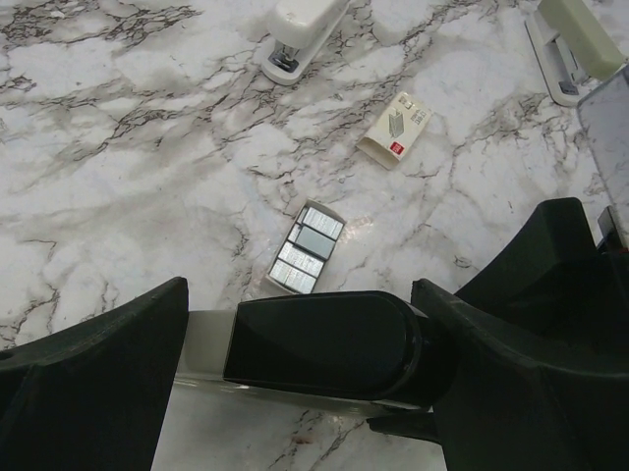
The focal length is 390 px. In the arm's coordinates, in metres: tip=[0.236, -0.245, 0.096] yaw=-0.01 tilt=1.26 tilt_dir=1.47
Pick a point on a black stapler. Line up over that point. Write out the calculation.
Black stapler: pixel (324, 343)
Where the gripper would land: (268, 321)
Error right in the picture ≈ -0.003 m
Error up in the picture ≈ -0.026 m
Picture right, in the arm's axes = (cos(yaw), sin(yaw)) = (cos(-0.01), sin(-0.01)) = (1.000, -0.010)
Picture up, in the arm's axes = (-sin(yaw), cos(yaw)) = (0.010, 1.000)
Move = error right × picture right + error up × picture up = -0.003 × (1.000, -0.010) + (-0.026) × (0.010, 1.000) = (-0.003, -0.026) m
New position = tip + move = (0.236, -0.245) + (-0.003, -0.026) = (0.233, -0.271) m
Length of the move = √((-0.003)² + (-0.026)²) = 0.026 m
Lined up to begin with (within 0.02 m)? 0.026 ≥ 0.02, so no
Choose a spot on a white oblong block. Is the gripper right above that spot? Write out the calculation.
White oblong block: pixel (300, 29)
Where the gripper would land: (268, 321)
Error right in the picture ≈ 0.003 m
Error up in the picture ≈ 0.169 m
Picture right, in the arm's axes = (cos(yaw), sin(yaw)) = (cos(-0.01), sin(-0.01)) = (1.000, -0.010)
Picture up, in the arm's axes = (-sin(yaw), cos(yaw)) = (0.010, 1.000)
Move = error right × picture right + error up × picture up = 0.003 × (1.000, -0.010) + 0.169 × (0.010, 1.000) = (0.005, 0.169) m
New position = tip + move = (0.236, -0.245) + (0.005, 0.169) = (0.241, -0.076) m
Length of the move = √(0.005² + 0.169²) = 0.169 m
Lined up (within 0.02 m)? 0.169 ≥ 0.02, so no
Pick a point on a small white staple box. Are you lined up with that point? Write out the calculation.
Small white staple box: pixel (395, 128)
Where the gripper would land: (268, 321)
Error right in the picture ≈ 0.081 m
Error up in the picture ≈ 0.135 m
Picture right, in the arm's axes = (cos(yaw), sin(yaw)) = (cos(-0.01), sin(-0.01)) = (1.000, -0.010)
Picture up, in the arm's axes = (-sin(yaw), cos(yaw)) = (0.010, 1.000)
Move = error right × picture right + error up × picture up = 0.081 × (1.000, -0.010) + 0.135 × (0.010, 1.000) = (0.082, 0.134) m
New position = tip + move = (0.236, -0.245) + (0.082, 0.134) = (0.318, -0.111) m
Length of the move = √(0.082² + 0.134²) = 0.157 m
Lined up (within 0.02 m)? 0.157 ≥ 0.02, so no
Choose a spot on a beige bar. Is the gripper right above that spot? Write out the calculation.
Beige bar: pixel (575, 39)
Where the gripper would land: (268, 321)
Error right in the picture ≈ 0.246 m
Error up in the picture ≈ 0.240 m
Picture right, in the arm's axes = (cos(yaw), sin(yaw)) = (cos(-0.01), sin(-0.01)) = (1.000, -0.010)
Picture up, in the arm's axes = (-sin(yaw), cos(yaw)) = (0.010, 1.000)
Move = error right × picture right + error up × picture up = 0.246 × (1.000, -0.010) + 0.240 × (0.010, 1.000) = (0.248, 0.238) m
New position = tip + move = (0.236, -0.245) + (0.248, 0.238) = (0.484, -0.007) m
Length of the move = √(0.248² + 0.238²) = 0.344 m
Lined up (within 0.02 m)? 0.344 ≥ 0.02, so no
